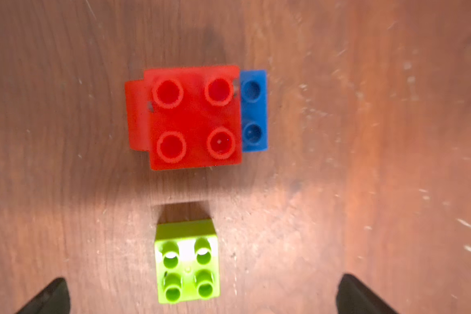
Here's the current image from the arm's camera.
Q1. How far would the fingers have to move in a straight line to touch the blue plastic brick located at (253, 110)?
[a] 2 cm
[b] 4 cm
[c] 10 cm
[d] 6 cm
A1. d

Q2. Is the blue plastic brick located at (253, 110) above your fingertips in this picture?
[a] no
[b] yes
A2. b

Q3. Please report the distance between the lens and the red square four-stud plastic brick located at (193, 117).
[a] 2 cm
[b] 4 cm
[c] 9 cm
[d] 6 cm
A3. c

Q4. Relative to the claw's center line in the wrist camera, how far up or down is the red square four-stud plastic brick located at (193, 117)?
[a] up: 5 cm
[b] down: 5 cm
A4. a

